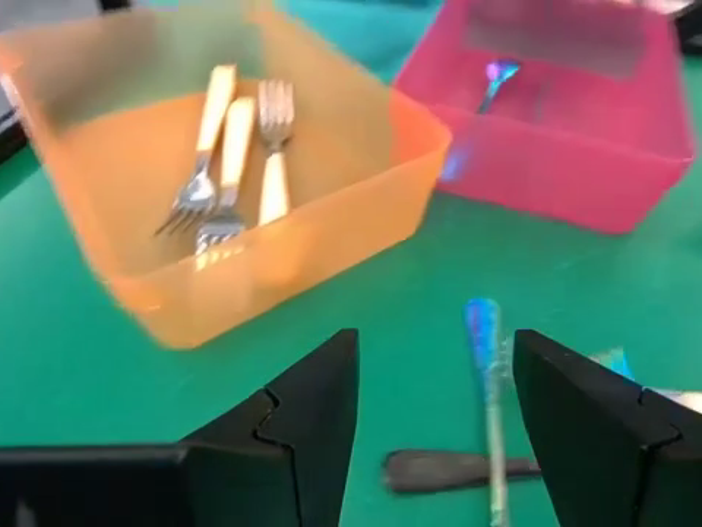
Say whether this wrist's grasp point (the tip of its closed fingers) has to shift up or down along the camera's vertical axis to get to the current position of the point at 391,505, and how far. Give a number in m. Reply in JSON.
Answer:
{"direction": "down", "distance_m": 0.082}

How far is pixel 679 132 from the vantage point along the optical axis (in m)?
0.288

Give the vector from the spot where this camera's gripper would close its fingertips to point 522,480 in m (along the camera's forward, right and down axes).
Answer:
(0.094, 0.056, 0.076)

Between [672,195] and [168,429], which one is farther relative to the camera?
[672,195]

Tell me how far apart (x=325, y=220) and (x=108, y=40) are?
0.244 meters

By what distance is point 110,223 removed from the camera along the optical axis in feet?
1.001

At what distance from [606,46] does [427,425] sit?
0.411 metres

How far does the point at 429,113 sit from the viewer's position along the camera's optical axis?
0.878ft

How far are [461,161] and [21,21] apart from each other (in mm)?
2781

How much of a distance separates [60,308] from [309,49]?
232 millimetres

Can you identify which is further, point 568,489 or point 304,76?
point 304,76

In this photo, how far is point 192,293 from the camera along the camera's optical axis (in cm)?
21.2

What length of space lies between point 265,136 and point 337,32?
192mm

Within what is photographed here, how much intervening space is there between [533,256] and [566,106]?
0.196 meters

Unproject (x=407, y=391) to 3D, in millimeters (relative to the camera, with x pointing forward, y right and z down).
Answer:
(231, 28, 63)

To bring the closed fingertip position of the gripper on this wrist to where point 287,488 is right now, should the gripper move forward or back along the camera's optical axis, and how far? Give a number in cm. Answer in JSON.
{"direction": "back", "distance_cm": 5.0}

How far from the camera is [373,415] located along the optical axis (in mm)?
223

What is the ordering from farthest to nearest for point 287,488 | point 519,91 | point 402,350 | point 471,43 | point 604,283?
point 471,43 → point 519,91 → point 604,283 → point 402,350 → point 287,488

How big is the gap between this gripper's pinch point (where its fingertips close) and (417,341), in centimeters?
14.4

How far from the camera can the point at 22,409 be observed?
22.7 centimetres

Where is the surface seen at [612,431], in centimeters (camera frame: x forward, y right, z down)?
(6.3, 3.7, 2.4)

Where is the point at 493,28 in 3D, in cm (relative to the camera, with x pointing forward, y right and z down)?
(45.7, 14.1, -23.2)

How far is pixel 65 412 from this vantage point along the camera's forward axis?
226 mm

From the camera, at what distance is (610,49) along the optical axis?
1.414 ft

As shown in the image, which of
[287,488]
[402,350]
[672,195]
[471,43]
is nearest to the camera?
[287,488]

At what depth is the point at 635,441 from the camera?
0.190 ft
